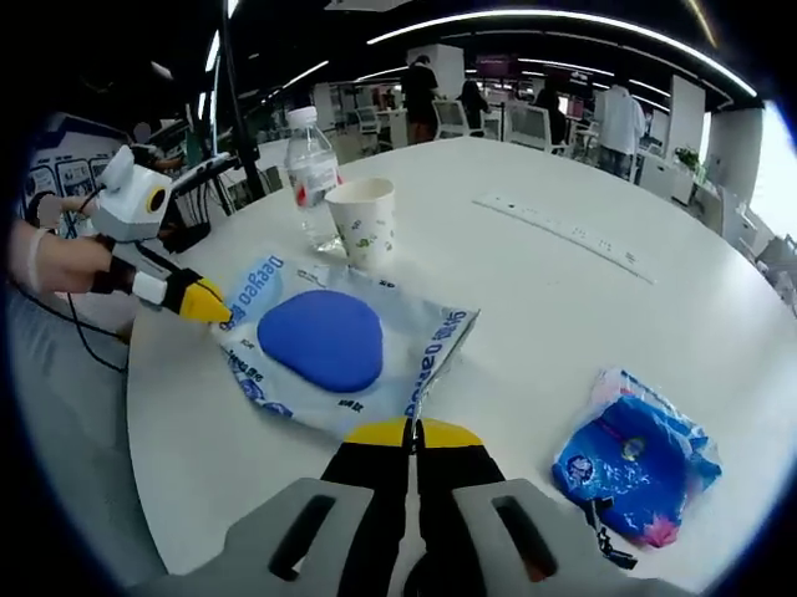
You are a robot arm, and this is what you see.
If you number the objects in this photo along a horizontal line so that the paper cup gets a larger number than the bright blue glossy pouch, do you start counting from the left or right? Right
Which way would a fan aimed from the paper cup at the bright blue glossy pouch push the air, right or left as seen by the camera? Right
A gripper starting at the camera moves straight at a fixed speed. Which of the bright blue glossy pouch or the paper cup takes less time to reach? The bright blue glossy pouch
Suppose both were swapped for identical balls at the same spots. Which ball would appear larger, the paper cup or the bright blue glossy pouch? The bright blue glossy pouch
